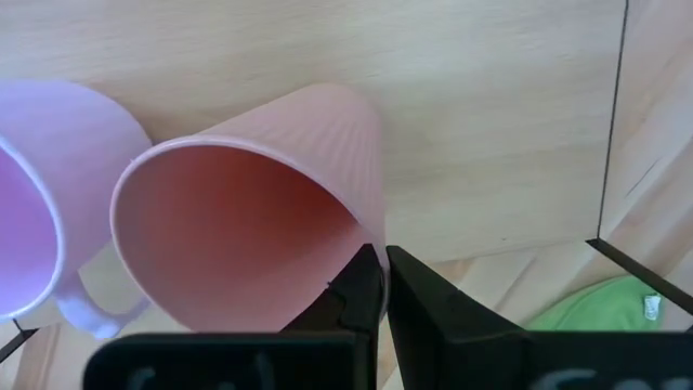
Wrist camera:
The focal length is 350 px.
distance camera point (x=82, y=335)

Approx. 0.295 m

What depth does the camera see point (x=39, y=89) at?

Approx. 0.148 m

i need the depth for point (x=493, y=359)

Approx. 0.041 m

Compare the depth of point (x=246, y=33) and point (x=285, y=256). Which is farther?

Point (x=246, y=33)

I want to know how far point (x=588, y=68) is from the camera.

Approx. 0.200 m

